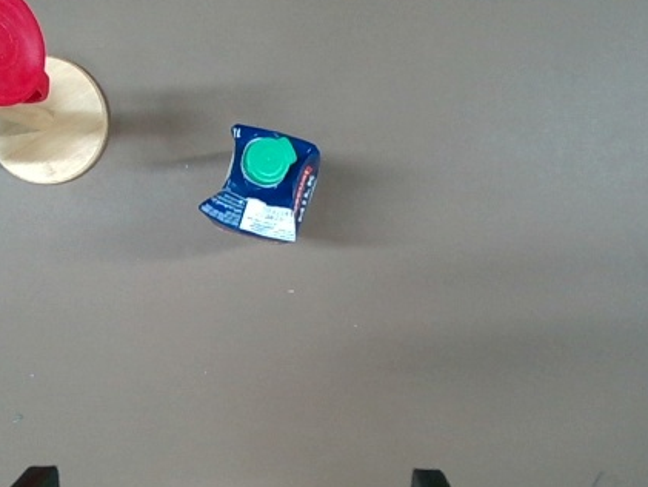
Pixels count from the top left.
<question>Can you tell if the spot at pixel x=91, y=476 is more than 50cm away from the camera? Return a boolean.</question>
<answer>True</answer>
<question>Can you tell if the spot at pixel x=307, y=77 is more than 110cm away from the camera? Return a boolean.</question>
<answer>False</answer>
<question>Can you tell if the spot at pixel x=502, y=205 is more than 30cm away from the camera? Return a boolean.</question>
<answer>True</answer>
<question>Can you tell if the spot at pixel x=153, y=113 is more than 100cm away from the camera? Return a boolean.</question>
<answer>False</answer>
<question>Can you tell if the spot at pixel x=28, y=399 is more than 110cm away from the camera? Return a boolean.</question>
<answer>False</answer>
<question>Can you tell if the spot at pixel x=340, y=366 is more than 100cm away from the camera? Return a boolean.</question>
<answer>False</answer>
